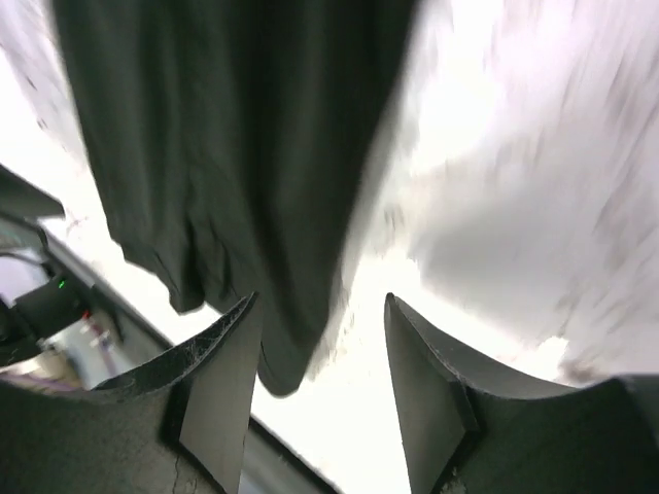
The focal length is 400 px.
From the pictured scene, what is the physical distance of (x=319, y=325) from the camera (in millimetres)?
204

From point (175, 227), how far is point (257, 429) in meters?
0.214

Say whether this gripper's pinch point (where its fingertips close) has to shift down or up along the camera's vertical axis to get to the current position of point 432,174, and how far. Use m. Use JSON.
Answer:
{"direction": "up", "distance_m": 0.045}

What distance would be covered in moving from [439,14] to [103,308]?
0.502 meters

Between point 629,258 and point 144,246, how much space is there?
0.934 feet

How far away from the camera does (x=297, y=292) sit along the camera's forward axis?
194 mm

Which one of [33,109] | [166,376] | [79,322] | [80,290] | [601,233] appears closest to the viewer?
[166,376]

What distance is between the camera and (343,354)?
0.214 meters

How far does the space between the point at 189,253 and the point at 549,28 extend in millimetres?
208

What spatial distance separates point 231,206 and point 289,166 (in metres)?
0.045

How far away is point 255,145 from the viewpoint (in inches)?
6.47

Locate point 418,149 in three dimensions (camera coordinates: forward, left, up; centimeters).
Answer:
(13.0, -2.9, 3.2)

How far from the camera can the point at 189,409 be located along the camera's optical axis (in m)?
0.072

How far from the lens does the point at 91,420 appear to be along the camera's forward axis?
45 mm

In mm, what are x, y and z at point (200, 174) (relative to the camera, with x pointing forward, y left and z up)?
(203, 64, 37)

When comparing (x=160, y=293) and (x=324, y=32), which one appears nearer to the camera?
(x=324, y=32)

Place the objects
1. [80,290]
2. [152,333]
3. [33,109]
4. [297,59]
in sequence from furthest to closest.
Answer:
[80,290], [152,333], [33,109], [297,59]

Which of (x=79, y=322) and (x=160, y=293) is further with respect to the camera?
(x=79, y=322)

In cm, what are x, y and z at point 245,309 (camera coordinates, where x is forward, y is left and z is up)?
(12.4, 2.5, -1.9)

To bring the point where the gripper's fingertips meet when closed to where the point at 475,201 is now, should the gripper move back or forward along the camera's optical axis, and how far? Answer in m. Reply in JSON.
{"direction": "back", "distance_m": 0.023}

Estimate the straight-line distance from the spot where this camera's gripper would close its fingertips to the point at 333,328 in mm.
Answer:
64

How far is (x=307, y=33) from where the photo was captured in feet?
0.421

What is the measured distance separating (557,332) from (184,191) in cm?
18.8

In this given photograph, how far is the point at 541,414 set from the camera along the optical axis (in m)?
0.045

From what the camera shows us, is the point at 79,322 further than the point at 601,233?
Yes

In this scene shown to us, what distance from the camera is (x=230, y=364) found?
3.93 inches

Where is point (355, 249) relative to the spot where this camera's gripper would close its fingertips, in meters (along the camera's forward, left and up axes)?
(0.021, -0.014, 0.020)
